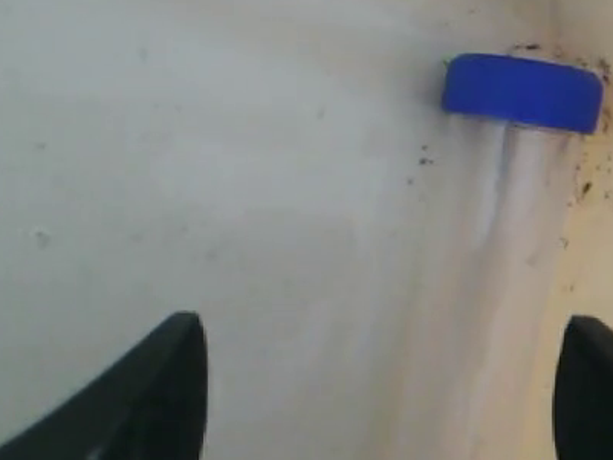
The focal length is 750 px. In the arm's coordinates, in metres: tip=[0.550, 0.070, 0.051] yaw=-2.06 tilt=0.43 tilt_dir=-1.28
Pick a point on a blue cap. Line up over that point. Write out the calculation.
Blue cap: at (535, 81)
Where the gripper would land: (321, 302)
Gap right in the picture ≈ 0.037 m
Gap up in the picture ≈ 0.048 m
Picture right, in the arm's axes = (cos(yaw), sin(yaw)) = (cos(-2.06), sin(-2.06)) = (-0.470, -0.883)
Picture up, in the arm's axes = (-sin(yaw), cos(yaw)) = (0.883, -0.470)
Move = gap right * picture right + gap up * picture up = 0.037 * (-0.470, -0.883) + 0.048 * (0.883, -0.470) = (0.025, -0.055) m
Goal = tip + move = (0.550, 0.070) + (0.025, -0.055) = (0.575, 0.015) m
Distance to move = sqrt(0.025^2 + (-0.055)^2) = 0.060 m
Lined up already (within 0.02 m)? 0.060 >= 0.02, so no
